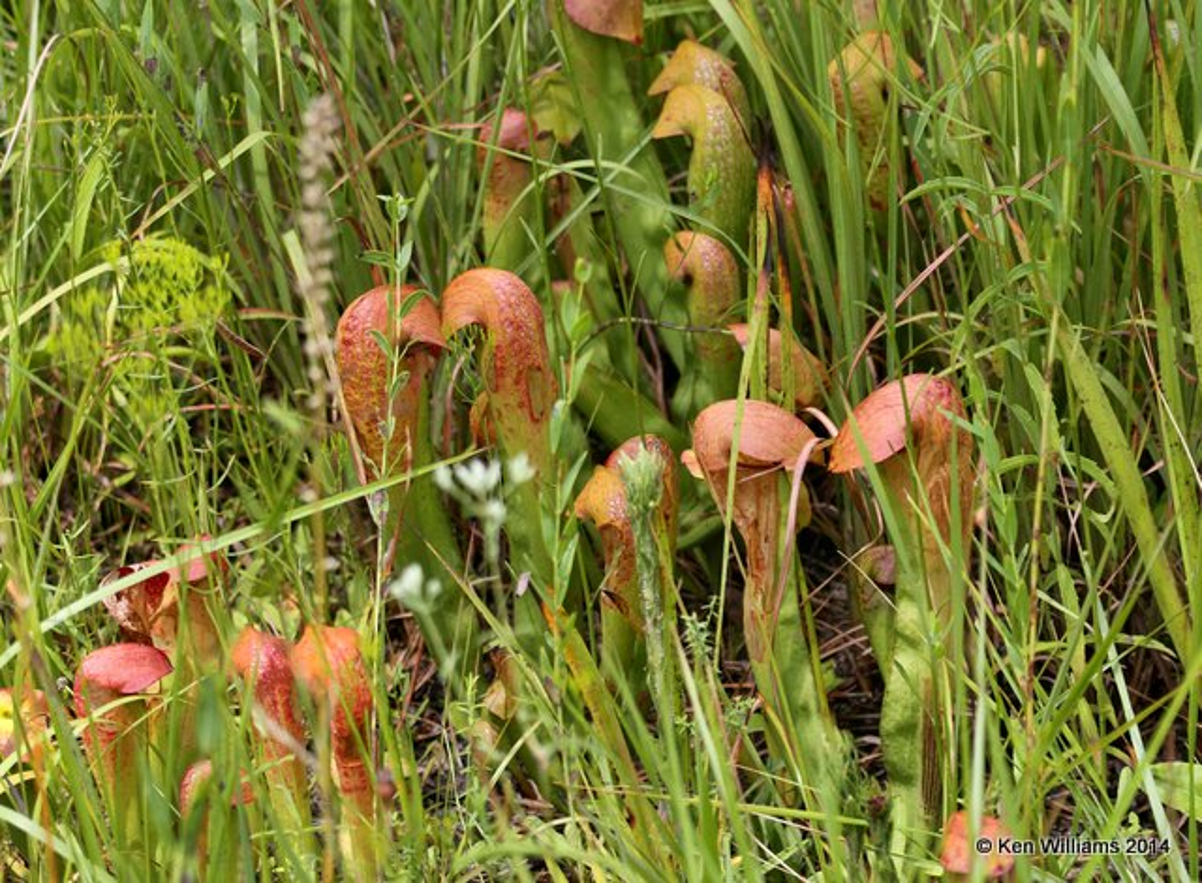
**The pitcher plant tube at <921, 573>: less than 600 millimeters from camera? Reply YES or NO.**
NO

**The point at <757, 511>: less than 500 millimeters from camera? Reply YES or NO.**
NO

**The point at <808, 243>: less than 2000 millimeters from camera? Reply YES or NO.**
YES

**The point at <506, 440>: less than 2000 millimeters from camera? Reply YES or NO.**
YES

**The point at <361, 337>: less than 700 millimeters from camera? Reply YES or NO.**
NO

